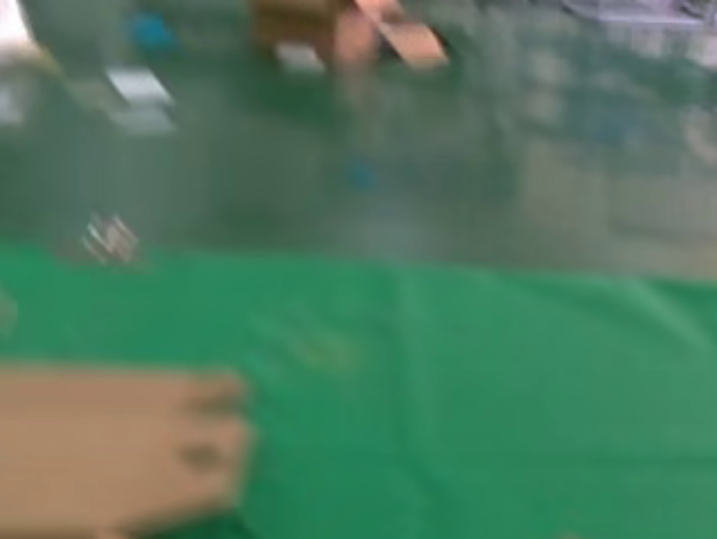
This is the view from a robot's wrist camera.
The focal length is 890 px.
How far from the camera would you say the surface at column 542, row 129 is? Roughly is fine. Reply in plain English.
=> The surface at column 542, row 129 has a depth from the camera of 4.1 m.
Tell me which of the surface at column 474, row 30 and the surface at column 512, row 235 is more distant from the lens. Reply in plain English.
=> Of the surface at column 474, row 30 and the surface at column 512, row 235, the one with the larger depth is the surface at column 474, row 30.
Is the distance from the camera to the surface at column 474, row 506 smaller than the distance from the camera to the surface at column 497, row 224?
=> Yes
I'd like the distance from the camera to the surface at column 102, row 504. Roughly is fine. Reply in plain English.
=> In camera coordinates, the surface at column 102, row 504 has a depth of 0.4 m.
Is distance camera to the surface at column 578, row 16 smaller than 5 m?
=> No
